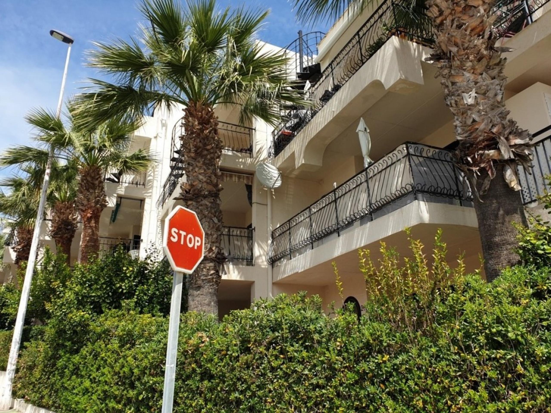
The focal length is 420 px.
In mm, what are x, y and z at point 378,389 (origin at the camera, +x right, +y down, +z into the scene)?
(945, 1669, 3803)

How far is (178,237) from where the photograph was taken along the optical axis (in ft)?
11.9

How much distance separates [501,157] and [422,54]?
410 centimetres

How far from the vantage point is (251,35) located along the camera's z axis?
33.4 feet

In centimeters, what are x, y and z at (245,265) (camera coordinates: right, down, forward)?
(-91, 178, 1255)

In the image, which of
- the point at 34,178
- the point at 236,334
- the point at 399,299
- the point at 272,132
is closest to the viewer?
the point at 399,299

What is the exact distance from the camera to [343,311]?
461 centimetres

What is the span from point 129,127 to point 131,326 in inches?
281

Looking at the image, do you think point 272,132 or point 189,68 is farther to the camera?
point 272,132

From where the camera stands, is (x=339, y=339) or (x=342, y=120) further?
(x=342, y=120)

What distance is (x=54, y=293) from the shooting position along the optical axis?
10633 mm

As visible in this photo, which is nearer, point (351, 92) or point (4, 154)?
point (351, 92)

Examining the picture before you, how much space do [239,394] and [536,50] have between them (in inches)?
295

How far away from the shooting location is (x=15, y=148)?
50.9ft

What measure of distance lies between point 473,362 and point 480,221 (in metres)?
2.64

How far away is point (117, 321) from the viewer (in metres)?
7.69

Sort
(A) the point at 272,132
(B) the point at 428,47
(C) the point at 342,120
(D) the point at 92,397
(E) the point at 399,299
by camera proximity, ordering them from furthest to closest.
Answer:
(A) the point at 272,132
(C) the point at 342,120
(B) the point at 428,47
(D) the point at 92,397
(E) the point at 399,299

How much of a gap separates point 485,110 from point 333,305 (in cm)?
339

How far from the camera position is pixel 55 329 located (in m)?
9.09

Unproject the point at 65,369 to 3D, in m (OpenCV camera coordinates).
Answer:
(-4.42, 3.42, 8.74)

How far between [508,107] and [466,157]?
364 centimetres

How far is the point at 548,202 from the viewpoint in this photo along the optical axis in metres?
4.44

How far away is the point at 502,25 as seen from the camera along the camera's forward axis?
338 inches
